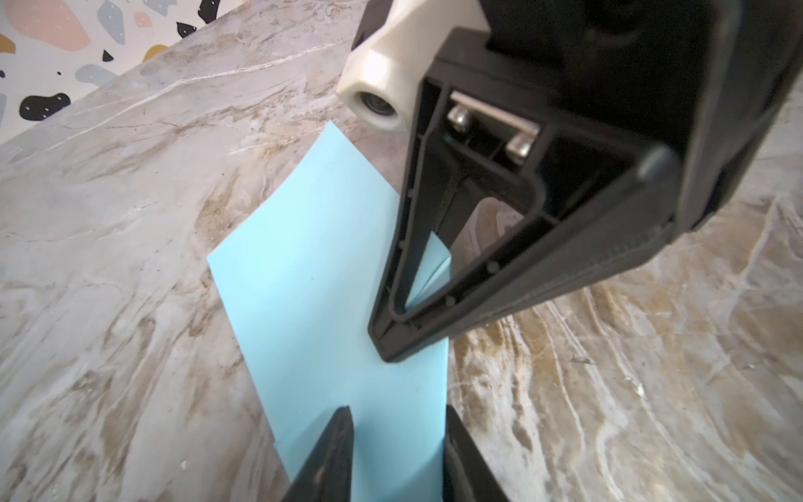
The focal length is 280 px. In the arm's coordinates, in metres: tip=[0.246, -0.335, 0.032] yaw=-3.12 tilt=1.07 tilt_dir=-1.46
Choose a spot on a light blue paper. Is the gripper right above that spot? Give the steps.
Light blue paper: at (297, 267)
Spot straight below the gripper: (393, 427)
Gap right in the picture: about -0.046 m
Gap up in the picture: about 0.064 m
Picture right, in the arm's axes = (cos(yaw), sin(yaw)) = (cos(-3.12), sin(-3.12)) = (-1.000, -0.022)
Picture up, in the arm's axes = (-sin(yaw), cos(yaw)) = (0.022, -1.000)
Move = gap right * picture right + gap up * picture up = -0.046 * (-1.000, -0.022) + 0.064 * (0.022, -1.000) = (0.047, -0.063) m
New position = tip + move = (0.246, -0.335) + (0.047, -0.063) = (0.293, -0.398) m
Distance to move = sqrt(0.047^2 + (-0.063)^2) = 0.079 m
Lined up (within 0.02 m)? 0.079 >= 0.02, so no
